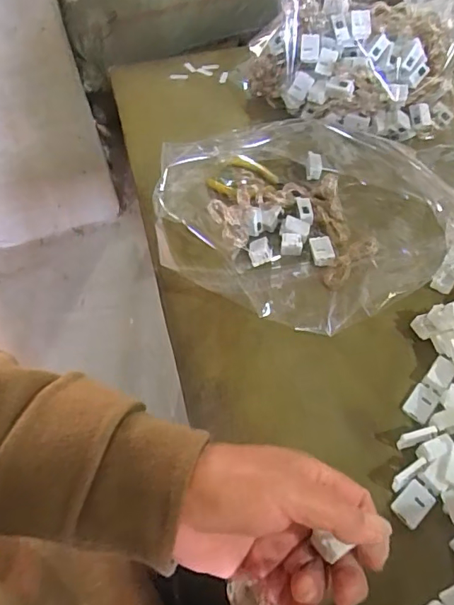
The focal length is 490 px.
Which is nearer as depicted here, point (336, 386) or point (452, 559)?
point (452, 559)

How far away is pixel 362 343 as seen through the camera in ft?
1.30

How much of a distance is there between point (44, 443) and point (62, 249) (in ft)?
3.70

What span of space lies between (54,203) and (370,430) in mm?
1118

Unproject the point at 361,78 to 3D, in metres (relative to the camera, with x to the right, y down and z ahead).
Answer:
(0.138, -0.231, 0.472)

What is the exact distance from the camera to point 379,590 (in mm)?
326

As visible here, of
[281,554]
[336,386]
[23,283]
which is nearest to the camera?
[281,554]

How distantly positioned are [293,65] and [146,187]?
205 mm

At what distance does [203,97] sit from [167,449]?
0.47 metres

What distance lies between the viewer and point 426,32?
18.73 inches

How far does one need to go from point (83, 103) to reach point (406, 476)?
3.304ft

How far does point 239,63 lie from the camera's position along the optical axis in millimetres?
579

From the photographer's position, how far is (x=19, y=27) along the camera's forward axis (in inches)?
34.23

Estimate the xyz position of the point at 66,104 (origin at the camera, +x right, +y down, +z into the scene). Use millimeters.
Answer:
(-352, -437, 1040)

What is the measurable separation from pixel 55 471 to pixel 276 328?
20.3 centimetres

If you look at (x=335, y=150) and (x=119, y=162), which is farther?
(x=119, y=162)

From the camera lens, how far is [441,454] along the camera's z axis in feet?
1.14

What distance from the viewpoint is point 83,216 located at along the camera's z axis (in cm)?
133.4

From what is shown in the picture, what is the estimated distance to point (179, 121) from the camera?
57.2 centimetres

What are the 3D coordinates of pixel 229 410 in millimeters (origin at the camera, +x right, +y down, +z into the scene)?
(2, 82, 384)

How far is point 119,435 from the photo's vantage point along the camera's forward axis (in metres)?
0.28

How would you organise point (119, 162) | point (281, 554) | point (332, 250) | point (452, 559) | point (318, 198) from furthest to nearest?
point (119, 162) → point (318, 198) → point (332, 250) → point (452, 559) → point (281, 554)

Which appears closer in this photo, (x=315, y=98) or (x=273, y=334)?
(x=273, y=334)
